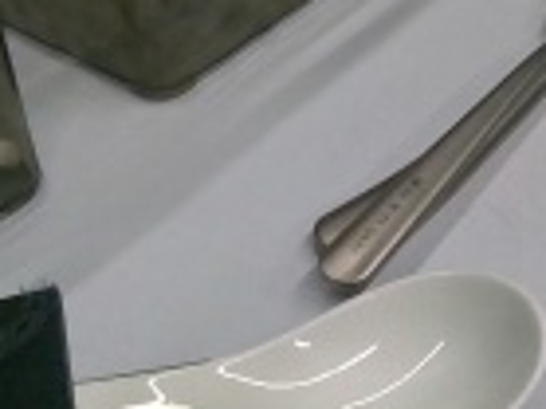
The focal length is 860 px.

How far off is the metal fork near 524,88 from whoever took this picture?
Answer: 25.2 cm
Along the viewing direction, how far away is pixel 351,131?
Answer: 24.7 cm
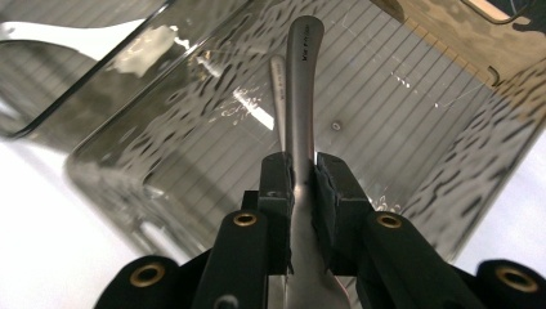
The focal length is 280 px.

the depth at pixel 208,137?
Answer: 20.1 cm
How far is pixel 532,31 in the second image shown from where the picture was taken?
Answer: 19.1 cm
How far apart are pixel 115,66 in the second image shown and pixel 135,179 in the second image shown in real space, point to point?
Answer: 8.5 cm
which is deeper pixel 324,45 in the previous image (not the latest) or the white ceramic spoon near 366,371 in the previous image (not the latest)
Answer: pixel 324,45 in the previous image (not the latest)
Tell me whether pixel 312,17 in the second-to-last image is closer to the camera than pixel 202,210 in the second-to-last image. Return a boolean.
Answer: false
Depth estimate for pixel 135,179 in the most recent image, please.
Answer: 19.1 cm
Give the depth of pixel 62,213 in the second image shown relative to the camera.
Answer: 18.6 cm
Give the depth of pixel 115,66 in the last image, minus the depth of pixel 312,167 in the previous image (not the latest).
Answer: -10.3 cm
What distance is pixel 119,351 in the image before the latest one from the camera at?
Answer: 19.4 cm
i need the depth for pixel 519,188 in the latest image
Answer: 20.4 cm
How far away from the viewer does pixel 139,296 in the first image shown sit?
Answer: 20.6 cm
